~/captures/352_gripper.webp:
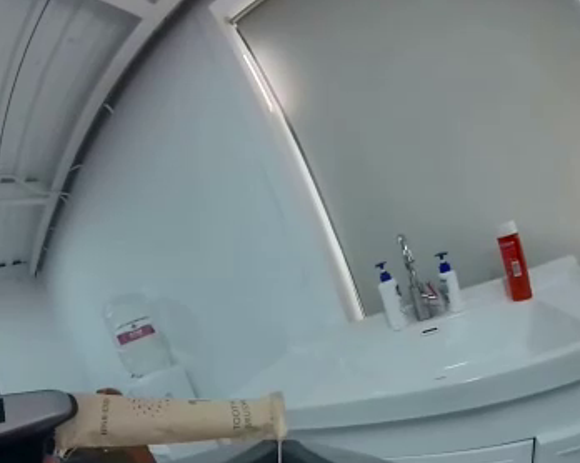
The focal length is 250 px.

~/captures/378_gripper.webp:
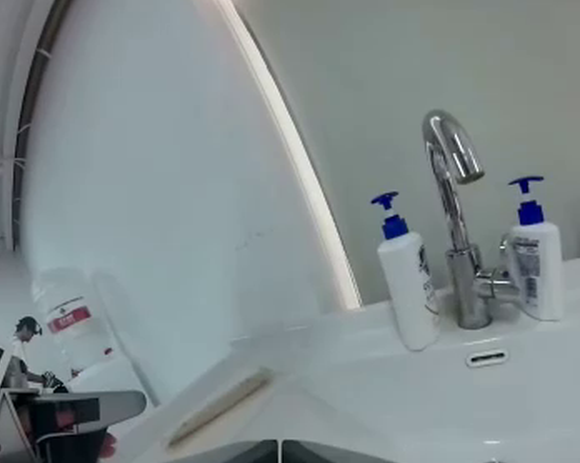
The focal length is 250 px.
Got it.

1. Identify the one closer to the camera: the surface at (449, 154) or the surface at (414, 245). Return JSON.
{"answer": "surface at (449, 154)"}
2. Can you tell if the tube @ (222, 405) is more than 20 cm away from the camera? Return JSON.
{"answer": true}
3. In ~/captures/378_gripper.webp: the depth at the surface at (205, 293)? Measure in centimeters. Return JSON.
{"answer_cm": 61.1}
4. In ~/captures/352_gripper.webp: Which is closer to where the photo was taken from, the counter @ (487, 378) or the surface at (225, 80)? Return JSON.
{"answer": "counter @ (487, 378)"}
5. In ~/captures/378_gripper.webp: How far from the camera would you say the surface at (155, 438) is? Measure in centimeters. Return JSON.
{"answer_cm": 25.4}
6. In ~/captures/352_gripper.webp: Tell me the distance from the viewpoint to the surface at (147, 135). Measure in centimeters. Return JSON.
{"answer_cm": 137.0}
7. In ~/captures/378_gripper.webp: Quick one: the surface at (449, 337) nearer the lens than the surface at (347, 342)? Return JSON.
{"answer": true}
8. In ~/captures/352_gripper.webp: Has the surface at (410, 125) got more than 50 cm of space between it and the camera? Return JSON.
{"answer": true}
